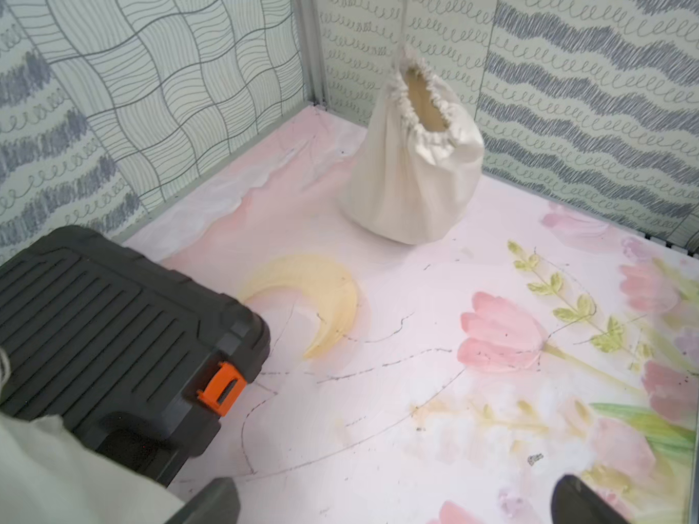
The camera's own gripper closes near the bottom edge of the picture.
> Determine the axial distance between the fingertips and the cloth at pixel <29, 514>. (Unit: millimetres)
About 55 mm.
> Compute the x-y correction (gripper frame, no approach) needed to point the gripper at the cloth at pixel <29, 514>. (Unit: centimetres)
Aligning the claw with the cloth at pixel <29, 514> in the end effector's frame takes 19.8 cm to the left and 9.4 cm down.
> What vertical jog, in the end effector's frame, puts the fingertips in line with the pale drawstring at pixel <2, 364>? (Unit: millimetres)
For the arm to point straight at the pale drawstring at pixel <2, 364>, its up/down shift in the gripper frame is 91 mm down.
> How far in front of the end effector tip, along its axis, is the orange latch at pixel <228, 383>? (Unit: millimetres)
Still 189 mm.
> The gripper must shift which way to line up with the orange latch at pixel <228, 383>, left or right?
I'm going with left.
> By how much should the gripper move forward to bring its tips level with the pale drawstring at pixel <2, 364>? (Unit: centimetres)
Roughly 17.8 cm.
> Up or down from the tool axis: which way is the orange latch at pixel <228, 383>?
In the gripper's own frame, pointing straight at the orange latch at pixel <228, 383> requires the gripper to move down.
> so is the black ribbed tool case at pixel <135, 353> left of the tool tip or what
yes
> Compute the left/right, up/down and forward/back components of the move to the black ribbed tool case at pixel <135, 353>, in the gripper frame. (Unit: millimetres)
Go 225 mm to the left, 87 mm down and 187 mm forward.
